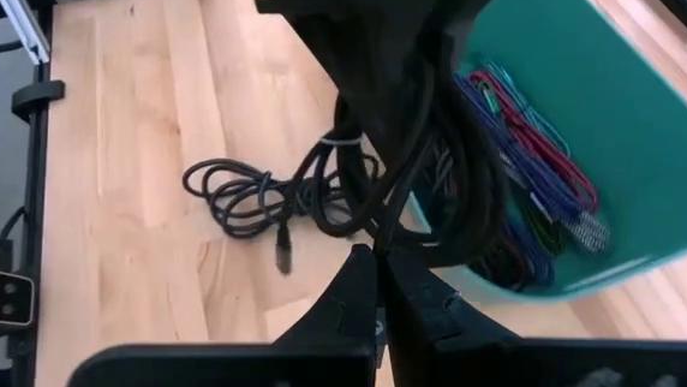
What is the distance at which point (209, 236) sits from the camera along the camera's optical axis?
0.37 metres

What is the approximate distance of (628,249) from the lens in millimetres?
291

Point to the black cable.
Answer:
[384, 220]

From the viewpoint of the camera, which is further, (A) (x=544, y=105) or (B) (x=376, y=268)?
(A) (x=544, y=105)

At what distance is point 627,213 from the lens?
306 millimetres

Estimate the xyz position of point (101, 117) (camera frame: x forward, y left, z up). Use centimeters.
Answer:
(44.4, 27.7, 8.7)

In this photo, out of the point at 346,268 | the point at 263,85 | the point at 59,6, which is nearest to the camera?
the point at 346,268

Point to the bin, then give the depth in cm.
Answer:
(597, 107), 32.0 cm

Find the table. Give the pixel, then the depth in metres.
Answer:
(142, 239), 0.374 metres

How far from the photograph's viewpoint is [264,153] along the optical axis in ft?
1.33

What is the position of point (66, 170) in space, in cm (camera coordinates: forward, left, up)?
(41.6, 29.7, 2.5)

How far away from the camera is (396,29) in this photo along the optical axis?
11.2 cm

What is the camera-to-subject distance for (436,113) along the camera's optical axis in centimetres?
12.5

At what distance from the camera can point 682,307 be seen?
0.31 metres

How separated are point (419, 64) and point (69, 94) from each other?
496 mm

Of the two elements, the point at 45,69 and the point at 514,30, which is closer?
the point at 514,30

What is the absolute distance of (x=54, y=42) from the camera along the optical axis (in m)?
0.51

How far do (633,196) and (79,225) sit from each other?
1.625 ft

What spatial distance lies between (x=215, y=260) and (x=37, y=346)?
0.17 metres

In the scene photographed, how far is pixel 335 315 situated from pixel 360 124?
85mm
